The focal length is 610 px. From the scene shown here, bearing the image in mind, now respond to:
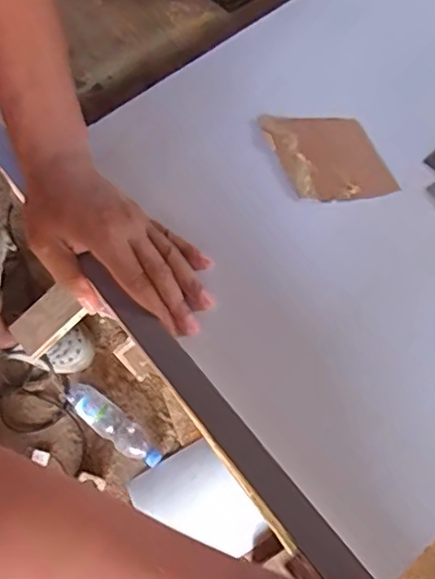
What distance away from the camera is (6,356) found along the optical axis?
137.1 centimetres

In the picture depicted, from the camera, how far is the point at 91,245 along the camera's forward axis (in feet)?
1.57

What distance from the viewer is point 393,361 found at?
52.2 cm

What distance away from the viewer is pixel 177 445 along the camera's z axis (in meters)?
1.27

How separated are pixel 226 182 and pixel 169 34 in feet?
0.71

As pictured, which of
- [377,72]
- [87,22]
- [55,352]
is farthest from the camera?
[55,352]

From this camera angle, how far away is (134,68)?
678 mm

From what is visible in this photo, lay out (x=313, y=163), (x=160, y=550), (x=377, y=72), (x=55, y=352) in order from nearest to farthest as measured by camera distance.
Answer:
(x=160, y=550)
(x=313, y=163)
(x=377, y=72)
(x=55, y=352)

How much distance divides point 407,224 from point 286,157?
5.03 inches

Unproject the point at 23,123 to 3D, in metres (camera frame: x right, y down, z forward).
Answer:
(-0.153, -0.131, 0.477)

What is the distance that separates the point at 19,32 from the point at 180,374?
0.28m

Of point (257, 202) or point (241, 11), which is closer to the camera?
point (257, 202)

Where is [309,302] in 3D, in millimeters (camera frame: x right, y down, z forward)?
(85, 12, 562)

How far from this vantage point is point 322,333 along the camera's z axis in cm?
54.9

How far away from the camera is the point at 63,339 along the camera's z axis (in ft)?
4.31

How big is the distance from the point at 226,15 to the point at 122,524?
58.6 cm

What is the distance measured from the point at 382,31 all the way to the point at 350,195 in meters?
0.23

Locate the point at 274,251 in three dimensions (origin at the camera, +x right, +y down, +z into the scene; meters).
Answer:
(0.055, -0.037, 0.586)

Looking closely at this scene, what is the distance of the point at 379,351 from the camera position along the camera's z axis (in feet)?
1.74

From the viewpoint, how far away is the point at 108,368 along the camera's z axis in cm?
135.4

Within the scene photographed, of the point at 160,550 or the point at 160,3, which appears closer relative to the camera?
the point at 160,550

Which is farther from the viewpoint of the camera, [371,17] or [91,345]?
[91,345]

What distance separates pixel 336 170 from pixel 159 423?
868mm
